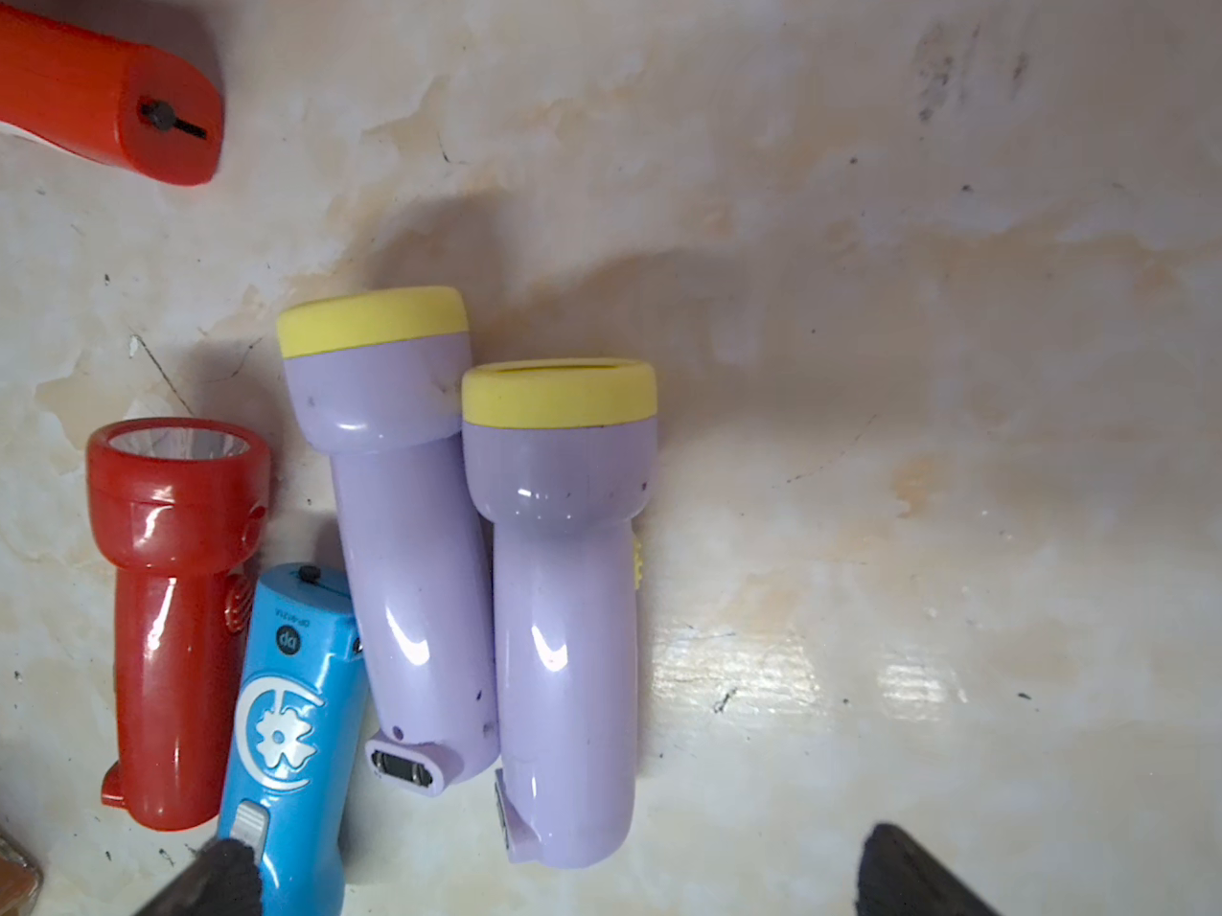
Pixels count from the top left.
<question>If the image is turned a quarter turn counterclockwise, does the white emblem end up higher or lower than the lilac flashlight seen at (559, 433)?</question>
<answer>lower</answer>
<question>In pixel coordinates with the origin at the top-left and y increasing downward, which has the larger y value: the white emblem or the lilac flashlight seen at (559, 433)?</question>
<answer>the white emblem</answer>
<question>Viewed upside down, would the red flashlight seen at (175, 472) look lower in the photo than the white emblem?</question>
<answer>yes</answer>
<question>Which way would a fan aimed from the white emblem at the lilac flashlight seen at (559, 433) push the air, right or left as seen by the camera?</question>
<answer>right</answer>
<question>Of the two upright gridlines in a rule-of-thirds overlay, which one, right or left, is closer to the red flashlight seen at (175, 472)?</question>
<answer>left</answer>
